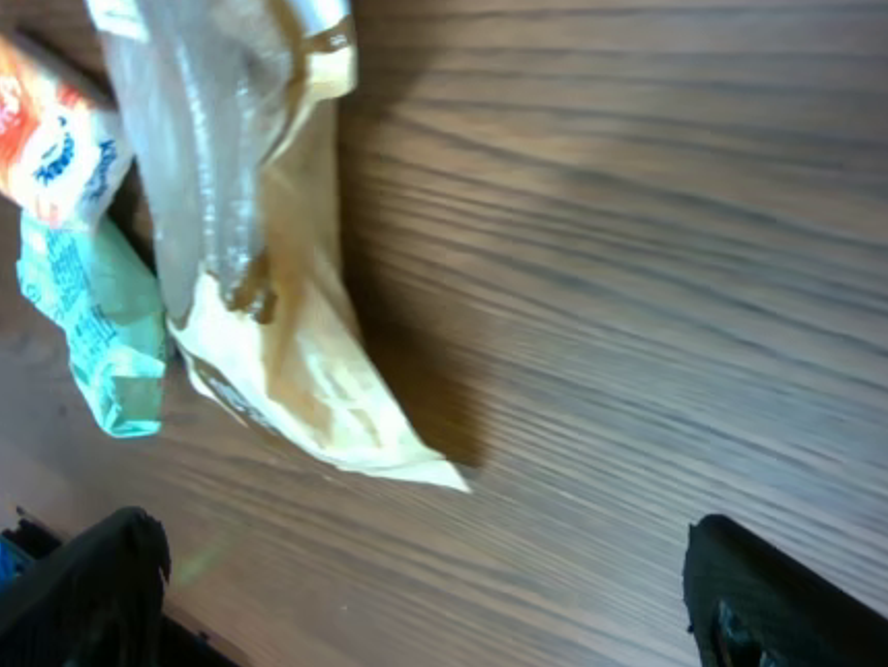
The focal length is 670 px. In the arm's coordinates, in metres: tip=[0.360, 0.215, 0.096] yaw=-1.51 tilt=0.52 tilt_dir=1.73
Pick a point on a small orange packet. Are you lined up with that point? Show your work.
Small orange packet: pixel (21, 120)
Where the gripper would land: (639, 277)
Offset right in the picture ≈ -0.222 m
Offset up in the picture ≈ 0.021 m
Picture right, in the arm's axes = (cos(yaw), sin(yaw)) = (cos(-1.51), sin(-1.51)) = (0.061, -0.998)
Picture up, in the arm's axes = (-sin(yaw), cos(yaw)) = (0.998, 0.061)
Move = offset right · picture right + offset up · picture up = -0.222 · (0.061, -0.998) + 0.021 · (0.998, 0.061) = (0.007, 0.223) m
New position = tip + move = (0.360, 0.215) + (0.007, 0.223) = (0.367, 0.438) m
Length of the move = √(0.007² + 0.223²) = 0.223 m
Lined up (within 0.02 m)? 0.223 ≥ 0.02, so no
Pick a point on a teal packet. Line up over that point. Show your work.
Teal packet: pixel (85, 279)
Where the gripper would land: (639, 277)
Offset right in the picture ≈ -0.201 m
Offset up in the picture ≈ -0.038 m
Picture right, in the arm's axes = (cos(yaw), sin(yaw)) = (cos(-1.51), sin(-1.51)) = (0.061, -0.998)
Picture up, in the arm's axes = (-sin(yaw), cos(yaw)) = (0.998, 0.061)
Move = offset right · picture right + offset up · picture up = -0.201 · (0.061, -0.998) + (-0.038) · (0.998, 0.061) = (-0.050, 0.198) m
New position = tip + move = (0.360, 0.215) + (-0.050, 0.198) = (0.310, 0.413) m
Length of the move = √((-0.050)² + 0.198²) = 0.204 m
Lined up before the move (within 0.02 m)? 0.204 ≥ 0.02, so no
